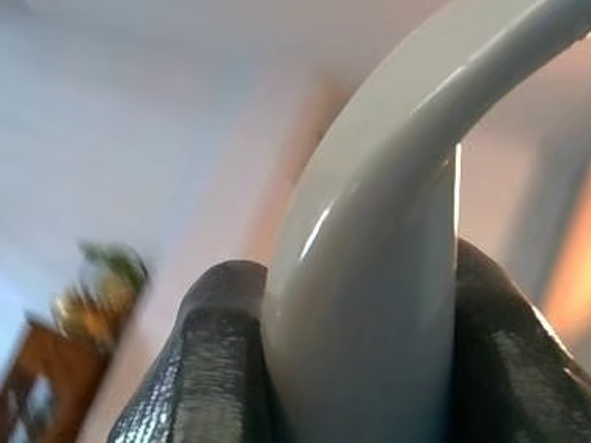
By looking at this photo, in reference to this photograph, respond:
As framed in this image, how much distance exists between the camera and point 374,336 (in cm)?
6.5

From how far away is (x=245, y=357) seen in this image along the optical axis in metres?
0.066

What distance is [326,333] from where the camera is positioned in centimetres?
6.5

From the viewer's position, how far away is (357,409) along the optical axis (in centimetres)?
6.5

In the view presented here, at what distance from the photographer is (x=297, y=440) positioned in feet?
0.216
